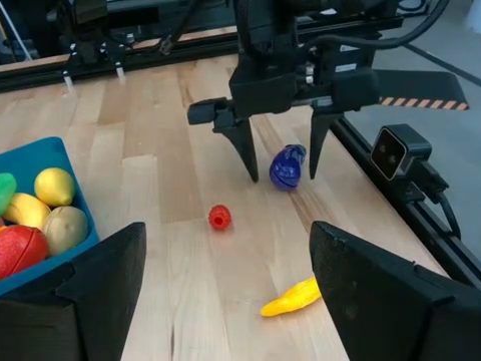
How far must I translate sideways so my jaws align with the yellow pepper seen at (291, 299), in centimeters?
6.4 cm to the right.
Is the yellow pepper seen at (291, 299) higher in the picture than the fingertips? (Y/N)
N.
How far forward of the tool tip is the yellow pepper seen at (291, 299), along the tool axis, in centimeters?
10.4 cm.
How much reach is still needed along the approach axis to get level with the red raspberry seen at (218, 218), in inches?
7.4 in.
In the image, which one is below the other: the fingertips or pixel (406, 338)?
Pixel (406, 338).
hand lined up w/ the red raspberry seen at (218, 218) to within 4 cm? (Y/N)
N.
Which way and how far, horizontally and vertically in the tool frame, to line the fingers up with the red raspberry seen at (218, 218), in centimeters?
1.5 cm to the right, 8.2 cm down.
